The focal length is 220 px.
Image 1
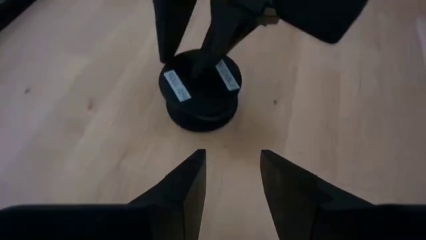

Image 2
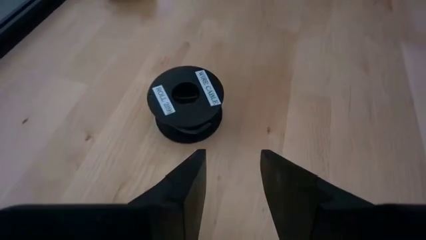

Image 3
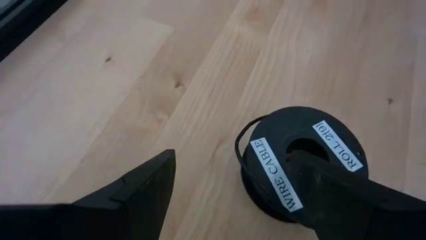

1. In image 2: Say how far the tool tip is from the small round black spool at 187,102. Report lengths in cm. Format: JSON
{"value_cm": 9.2}
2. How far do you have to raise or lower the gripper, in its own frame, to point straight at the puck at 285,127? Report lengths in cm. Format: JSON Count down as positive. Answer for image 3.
{"down_cm": -0.5}
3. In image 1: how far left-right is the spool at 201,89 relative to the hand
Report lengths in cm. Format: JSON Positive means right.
{"right_cm": -2.0}
